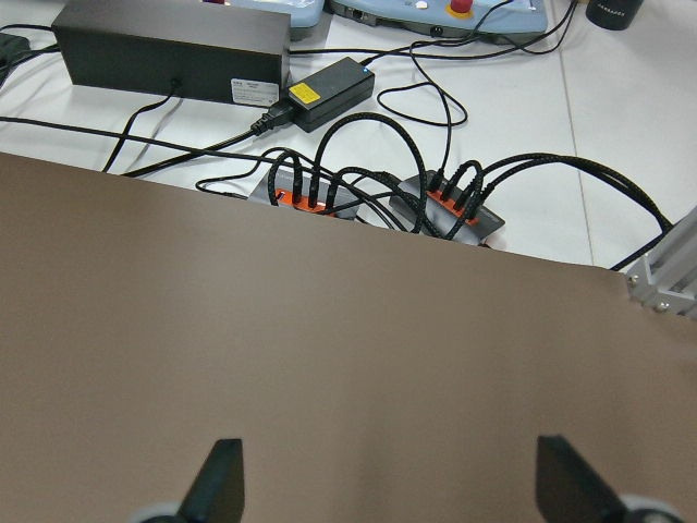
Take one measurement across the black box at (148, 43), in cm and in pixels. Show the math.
Actual span ≈ 22.0 cm
Opposite edges: (54, 32), (287, 61)
Apparent span = √((287 − 54)² + (61 − 32)²) = 235 px
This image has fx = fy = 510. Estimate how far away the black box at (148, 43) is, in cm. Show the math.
Distance = focal length × actual span ÷ apparent span = 510 × 22.0 ÷ 235 = 47.7 cm
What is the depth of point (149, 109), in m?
0.503
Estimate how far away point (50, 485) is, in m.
0.250
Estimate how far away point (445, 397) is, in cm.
30.9
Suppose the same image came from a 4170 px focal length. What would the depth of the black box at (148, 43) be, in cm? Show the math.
Distance = focal length × actual span ÷ apparent span = 4170 × 22.0 ÷ 235 = 390.4 cm
